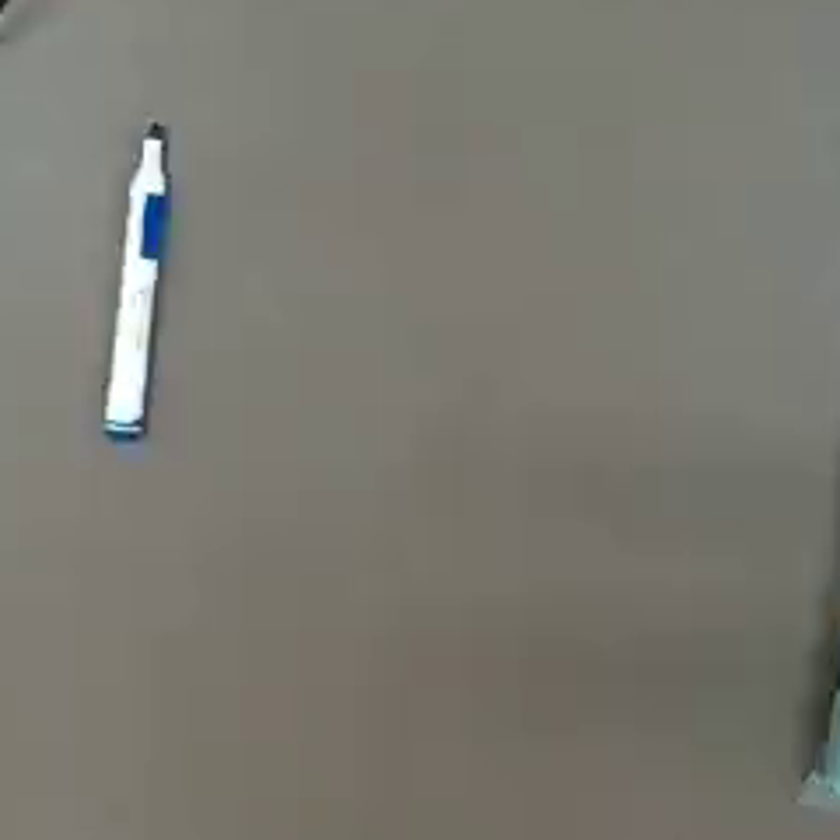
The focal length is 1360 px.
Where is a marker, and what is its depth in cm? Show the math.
Position in the image: (134, 288)
Edges: (123, 439), (158, 126)
Size in pixels = sqrt((158 - 123)^2 + (439 - 126)^2) = 315 px
Actual size: about 13.6 cm
Distance from the camera = focal length * actual size / size in pixels = 1360 * 13.6 / 315 = 58.7 cm
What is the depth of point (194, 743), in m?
0.612
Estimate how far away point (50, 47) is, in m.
0.583
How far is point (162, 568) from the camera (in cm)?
60.4
